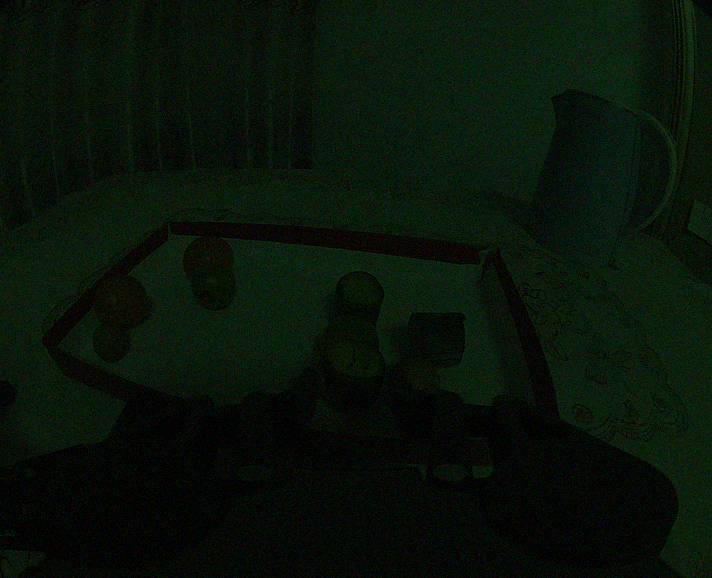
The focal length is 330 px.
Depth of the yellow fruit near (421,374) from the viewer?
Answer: 17.1 cm
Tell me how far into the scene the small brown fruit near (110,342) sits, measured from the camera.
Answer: 17.3 cm
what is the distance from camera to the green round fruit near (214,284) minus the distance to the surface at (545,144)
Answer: -58.6 cm
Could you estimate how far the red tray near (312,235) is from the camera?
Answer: 29.0 cm
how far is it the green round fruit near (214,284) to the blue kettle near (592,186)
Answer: 43.6 cm
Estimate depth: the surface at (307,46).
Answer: 100.0 cm
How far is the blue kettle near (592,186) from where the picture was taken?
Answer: 32.8 cm
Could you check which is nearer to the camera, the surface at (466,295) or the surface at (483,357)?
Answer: the surface at (483,357)
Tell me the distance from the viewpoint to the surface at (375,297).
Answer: 21.3 cm
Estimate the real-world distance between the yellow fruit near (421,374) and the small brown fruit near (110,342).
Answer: 19.4 cm
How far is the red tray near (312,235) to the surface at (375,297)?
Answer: 10.7 cm
